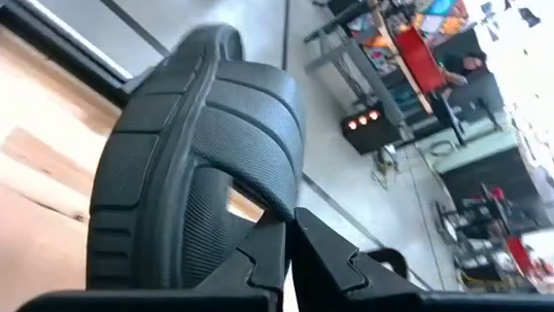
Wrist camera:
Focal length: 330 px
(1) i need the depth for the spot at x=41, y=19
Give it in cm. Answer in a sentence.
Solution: In camera coordinates, the spot at x=41, y=19 has a depth of 25.2 cm.
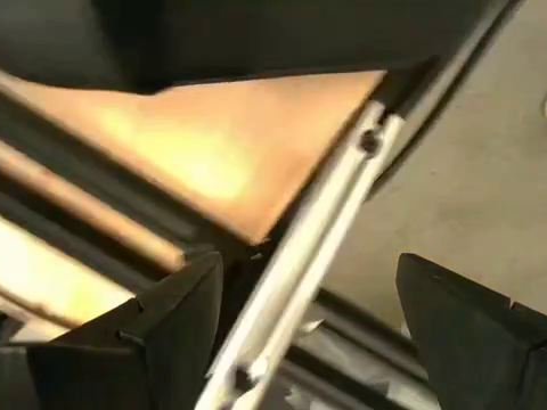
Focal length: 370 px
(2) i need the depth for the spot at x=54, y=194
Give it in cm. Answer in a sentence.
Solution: In camera coordinates, the spot at x=54, y=194 has a depth of 22.4 cm.
